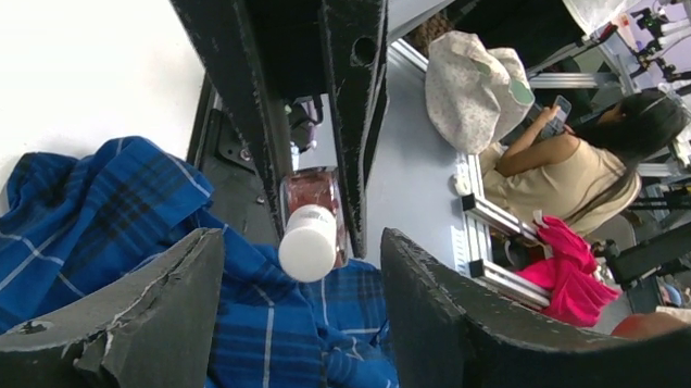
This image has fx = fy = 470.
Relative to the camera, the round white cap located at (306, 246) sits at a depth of 5 in.
